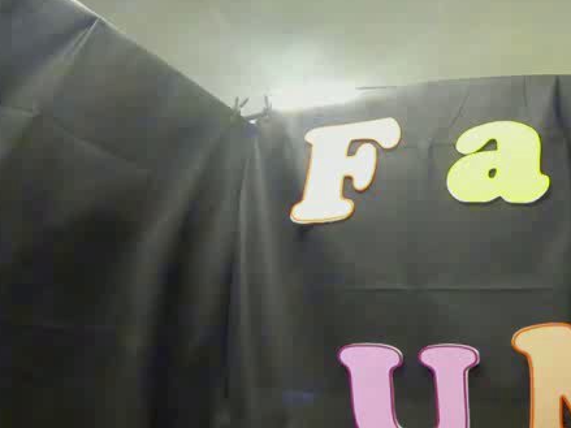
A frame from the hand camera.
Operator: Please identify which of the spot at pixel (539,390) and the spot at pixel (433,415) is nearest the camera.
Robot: spot at pixel (539,390)
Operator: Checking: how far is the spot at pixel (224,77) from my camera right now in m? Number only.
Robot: 2.744
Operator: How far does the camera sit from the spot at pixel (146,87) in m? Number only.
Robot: 1.010
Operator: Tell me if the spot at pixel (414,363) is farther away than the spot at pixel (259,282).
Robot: Nope.
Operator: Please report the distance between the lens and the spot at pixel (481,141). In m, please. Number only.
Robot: 0.888
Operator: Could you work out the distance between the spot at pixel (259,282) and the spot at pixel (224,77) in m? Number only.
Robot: 2.128
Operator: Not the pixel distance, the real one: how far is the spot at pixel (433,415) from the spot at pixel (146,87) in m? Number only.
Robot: 1.112
